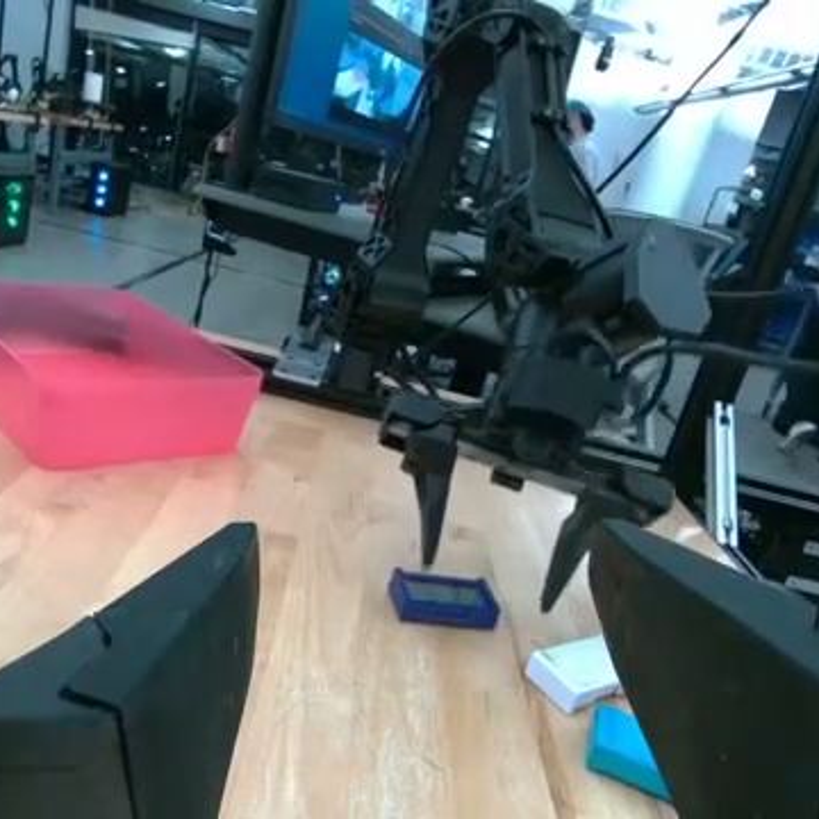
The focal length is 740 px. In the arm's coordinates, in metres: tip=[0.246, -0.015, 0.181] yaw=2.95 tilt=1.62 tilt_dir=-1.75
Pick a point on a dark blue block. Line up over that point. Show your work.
Dark blue block: at (444, 599)
Where the gripper would land: below the picture
Gap right in the picture ~ 0.085 m
Gap up in the picture ~ 0.293 m
Picture right, in the arm's axes = (cos(yaw), sin(yaw)) = (cos(2.95), sin(2.95)) = (-0.982, 0.190)
Picture up, in the arm's axes = (-sin(yaw), cos(yaw)) = (-0.190, -0.982)
Move = gap right * picture right + gap up * picture up = 0.085 * (-0.982, 0.190) + 0.293 * (-0.190, -0.982) = (-0.139, -0.272) m
Target = tip + move = (0.246, -0.015) + (-0.139, -0.272) = (0.107, -0.287) m
Length of the move = sqrt((-0.139)**2 + (-0.272)**2) = 0.305 m
Lined up to begin with (within 0.02 m)? 0.305 >= 0.02, so no
